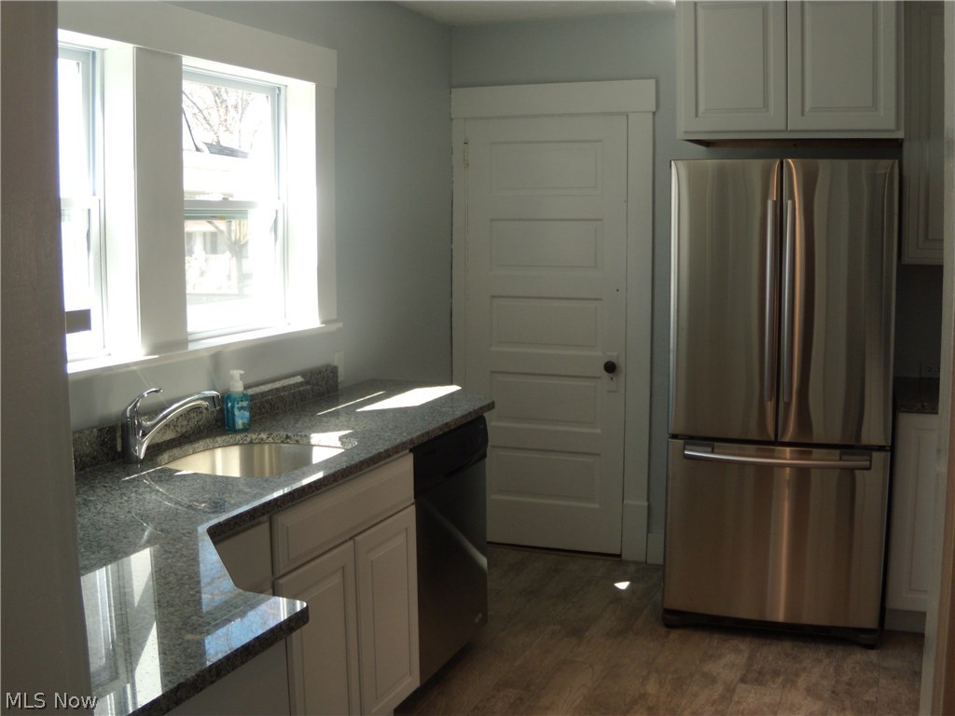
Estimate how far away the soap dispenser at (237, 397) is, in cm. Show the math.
Endpoints: (235, 369), (238, 432)
Real size ≈ 19.8 cm
Apparent size = √((238 − 235)² + (432 − 369)²) = 63 px
Focal length ≈ 990 px
Distance = focal length × real size / apparent size = 990 × 19.8 / 63 = 311.1 cm
